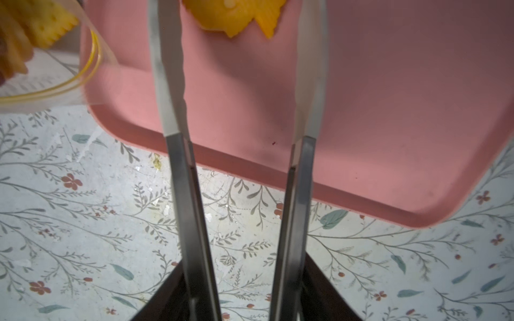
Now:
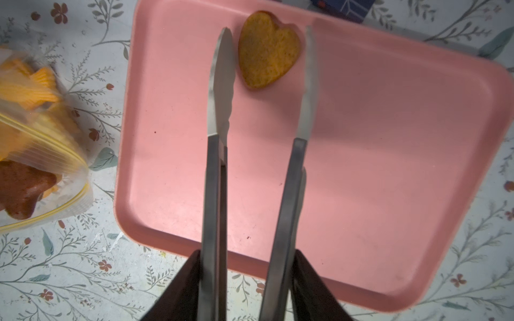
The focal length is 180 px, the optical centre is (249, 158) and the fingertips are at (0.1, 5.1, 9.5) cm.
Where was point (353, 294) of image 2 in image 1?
[383, 211]
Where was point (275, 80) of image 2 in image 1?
out of view
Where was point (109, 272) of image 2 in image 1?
[79, 191]
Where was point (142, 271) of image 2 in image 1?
[128, 189]
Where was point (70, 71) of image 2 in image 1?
out of view
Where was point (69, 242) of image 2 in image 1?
[11, 147]
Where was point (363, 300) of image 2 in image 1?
[393, 217]
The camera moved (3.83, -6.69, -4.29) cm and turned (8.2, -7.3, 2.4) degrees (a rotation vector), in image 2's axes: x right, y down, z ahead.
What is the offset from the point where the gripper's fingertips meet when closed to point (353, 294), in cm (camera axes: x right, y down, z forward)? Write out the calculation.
Same point in image 1: (383, 211)
Lens distortion: small
With the camera's turn undone = (383, 211) rotated by (-8.2, 7.3, -2.4) degrees = (435, 242)
Shift in x = 435 - 353 = 82 px
Pixels from centre = 435 - 249 = 186 px
Depth = (focal length * move right - pixels from centre * move ahead) / shift = (180 * 3.83 - 186 * (-4.29)) / 82 = (689.4 - (-797.94)) / 82 = 1487.34 / 82 = 18.1 cm
Right of the camera: about 10.4 cm
Down from the camera: about 12.8 cm
Offset = (right, down, depth) - fingertips = (10.4, 12.8, 18.1) - (0.1, 5.1, 9.5) = (10.3, 7.7, 8.6) cm
If I closed now, would that point be between the fingertips? no
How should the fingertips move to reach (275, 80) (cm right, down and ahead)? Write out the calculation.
Same point in image 1: out of view, so can't triangulate
Estimated depth: about 14.9 cm
Right of the camera: about 2.1 cm
Down from the camera: about -6.0 cm
Offset = (right, down, depth) - fingertips = (2.1, -6.0, 14.9) - (0.1, 5.1, 9.5) = (2.0, -11.1, 5.4) cm
If I closed now, would that point be between the fingertips? no
